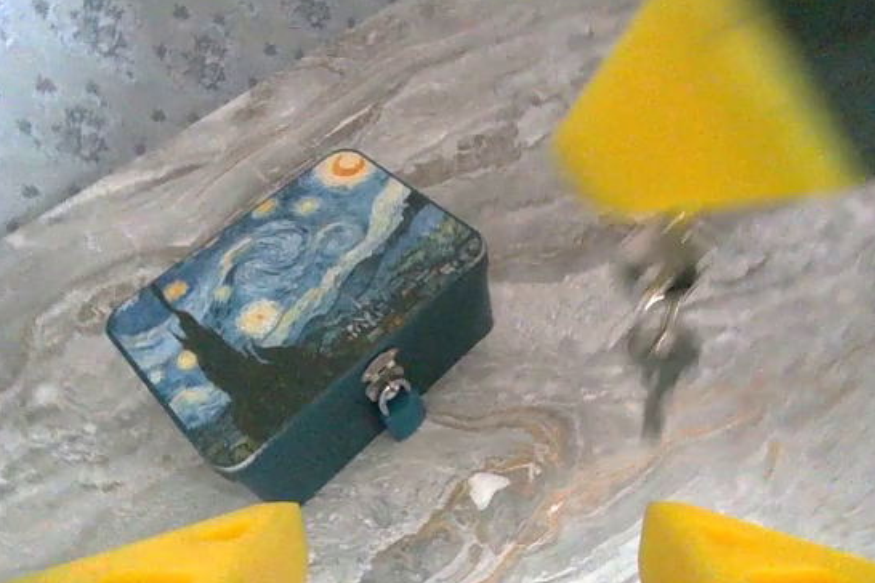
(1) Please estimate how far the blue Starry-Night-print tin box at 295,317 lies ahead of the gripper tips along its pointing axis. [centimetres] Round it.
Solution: 21
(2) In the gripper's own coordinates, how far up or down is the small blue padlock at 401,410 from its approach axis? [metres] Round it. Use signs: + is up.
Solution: -0.13
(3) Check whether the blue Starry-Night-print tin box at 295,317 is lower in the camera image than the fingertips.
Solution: no
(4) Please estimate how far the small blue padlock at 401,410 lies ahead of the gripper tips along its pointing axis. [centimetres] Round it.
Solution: 21
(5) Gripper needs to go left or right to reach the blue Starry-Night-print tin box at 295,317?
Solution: left
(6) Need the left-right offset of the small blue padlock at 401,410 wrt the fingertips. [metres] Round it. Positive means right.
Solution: -0.04
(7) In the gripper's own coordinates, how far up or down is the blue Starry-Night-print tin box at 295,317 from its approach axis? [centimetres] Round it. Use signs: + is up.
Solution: -7
